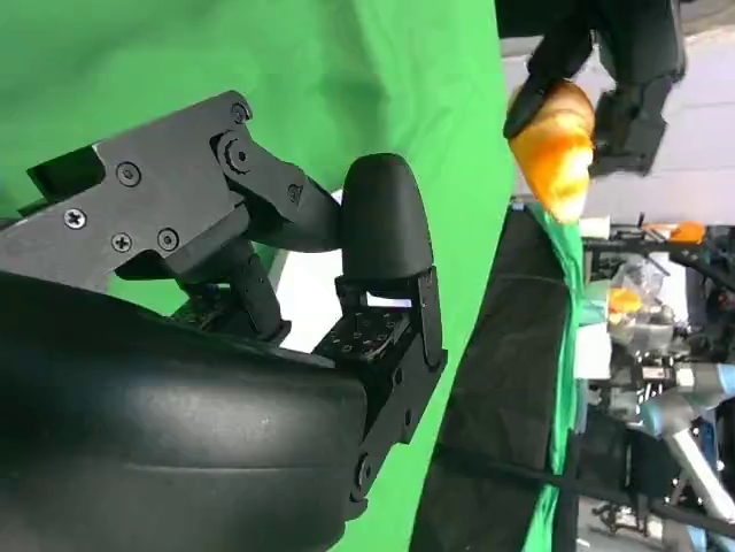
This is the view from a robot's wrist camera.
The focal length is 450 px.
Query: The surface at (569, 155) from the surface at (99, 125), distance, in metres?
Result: 0.245 m
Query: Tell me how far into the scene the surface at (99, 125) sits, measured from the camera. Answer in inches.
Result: 6.8 in
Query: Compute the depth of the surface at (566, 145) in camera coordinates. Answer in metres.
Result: 0.269 m
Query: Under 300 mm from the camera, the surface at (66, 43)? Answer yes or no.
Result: yes
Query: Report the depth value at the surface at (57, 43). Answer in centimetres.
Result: 15.9 cm
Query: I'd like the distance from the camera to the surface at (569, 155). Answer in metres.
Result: 0.269 m
